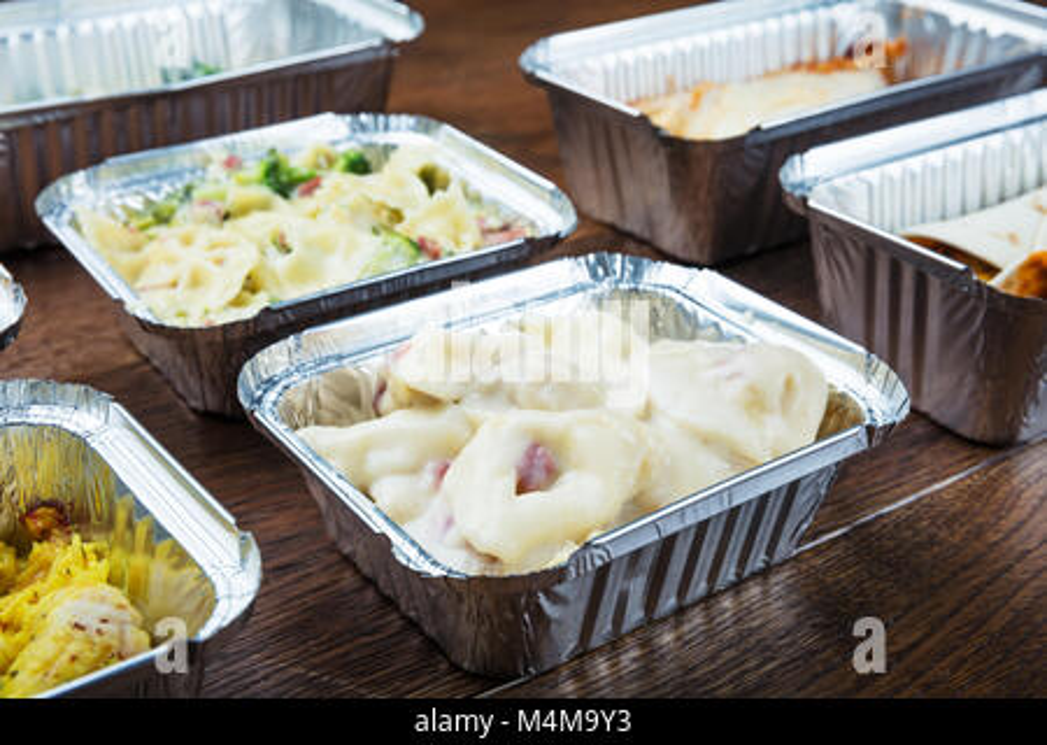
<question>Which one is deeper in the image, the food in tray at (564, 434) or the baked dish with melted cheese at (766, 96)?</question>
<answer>The baked dish with melted cheese</answer>
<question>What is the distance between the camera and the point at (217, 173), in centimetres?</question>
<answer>~60 centimetres</answer>
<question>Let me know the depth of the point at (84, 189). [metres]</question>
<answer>~0.58 metres</answer>
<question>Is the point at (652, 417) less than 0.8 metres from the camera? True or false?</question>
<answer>True</answer>
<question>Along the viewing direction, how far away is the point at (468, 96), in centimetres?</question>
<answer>~73 centimetres</answer>
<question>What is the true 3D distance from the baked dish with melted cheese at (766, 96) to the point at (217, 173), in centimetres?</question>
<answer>~18 centimetres</answer>
